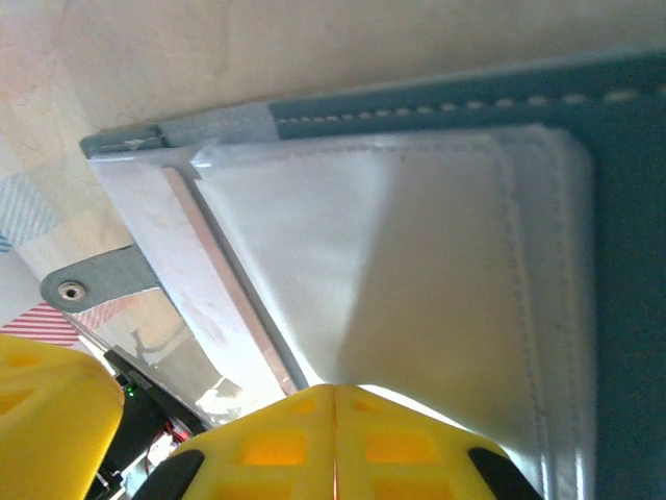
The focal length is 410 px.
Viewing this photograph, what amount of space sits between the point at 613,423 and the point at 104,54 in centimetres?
12.5

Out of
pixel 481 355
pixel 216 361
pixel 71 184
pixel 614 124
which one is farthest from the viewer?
pixel 71 184

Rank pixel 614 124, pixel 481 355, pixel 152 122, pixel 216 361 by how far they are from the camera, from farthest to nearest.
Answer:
1. pixel 216 361
2. pixel 152 122
3. pixel 481 355
4. pixel 614 124

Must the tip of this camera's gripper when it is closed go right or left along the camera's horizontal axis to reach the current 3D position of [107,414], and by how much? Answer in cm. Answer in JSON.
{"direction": "left", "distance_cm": 4.6}

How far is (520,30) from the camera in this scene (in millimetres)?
41

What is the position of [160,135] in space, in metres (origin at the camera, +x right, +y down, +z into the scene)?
(-0.040, -0.028, 0.098)

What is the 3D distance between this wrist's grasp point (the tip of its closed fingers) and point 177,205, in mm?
59

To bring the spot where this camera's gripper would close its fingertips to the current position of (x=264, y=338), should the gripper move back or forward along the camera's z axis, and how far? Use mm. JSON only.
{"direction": "forward", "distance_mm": 21}

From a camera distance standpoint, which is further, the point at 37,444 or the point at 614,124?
the point at 37,444

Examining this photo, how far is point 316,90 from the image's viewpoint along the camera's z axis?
0.063 metres

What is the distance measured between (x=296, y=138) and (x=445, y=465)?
0.055m

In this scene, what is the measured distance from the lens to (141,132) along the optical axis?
0.105 metres

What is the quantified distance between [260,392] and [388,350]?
0.076m

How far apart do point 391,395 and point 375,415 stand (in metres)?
0.013

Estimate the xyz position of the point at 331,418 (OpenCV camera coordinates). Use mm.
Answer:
(1, 30, 73)

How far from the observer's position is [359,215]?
62 millimetres

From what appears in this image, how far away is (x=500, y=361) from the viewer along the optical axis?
6.1cm

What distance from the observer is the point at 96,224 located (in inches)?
7.55

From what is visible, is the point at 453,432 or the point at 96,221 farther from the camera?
the point at 96,221

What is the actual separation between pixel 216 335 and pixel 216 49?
9.1 cm

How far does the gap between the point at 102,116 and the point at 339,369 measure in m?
0.099

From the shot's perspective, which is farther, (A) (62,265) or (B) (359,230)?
(A) (62,265)

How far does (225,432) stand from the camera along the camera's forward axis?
0.068 metres

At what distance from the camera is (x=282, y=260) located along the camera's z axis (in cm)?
8.2

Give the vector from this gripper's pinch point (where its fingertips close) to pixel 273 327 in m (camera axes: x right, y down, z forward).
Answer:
(-0.016, -0.014, 0.018)

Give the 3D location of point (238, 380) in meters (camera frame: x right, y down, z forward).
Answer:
(-0.033, 0.047, 0.150)

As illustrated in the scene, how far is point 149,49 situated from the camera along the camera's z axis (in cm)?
8.5
